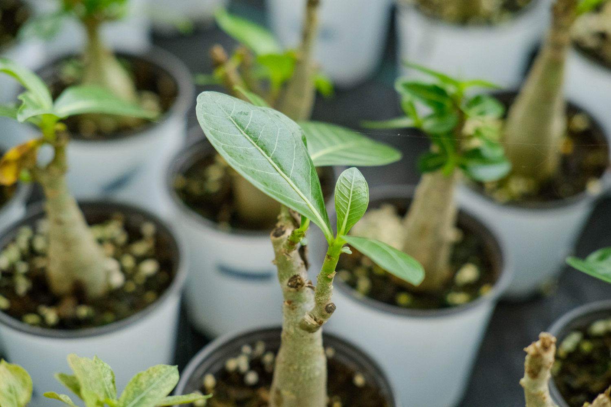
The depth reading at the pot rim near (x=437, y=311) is 51.1 centimetres.
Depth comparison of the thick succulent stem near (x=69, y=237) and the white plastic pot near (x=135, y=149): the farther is the white plastic pot.
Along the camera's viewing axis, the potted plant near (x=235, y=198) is 61.0 centimetres out.
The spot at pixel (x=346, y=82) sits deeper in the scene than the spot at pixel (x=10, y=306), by 28.4 centimetres.
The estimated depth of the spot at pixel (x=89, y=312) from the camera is 52.8 centimetres.
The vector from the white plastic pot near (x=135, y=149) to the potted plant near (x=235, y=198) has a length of 7.6 centimetres.
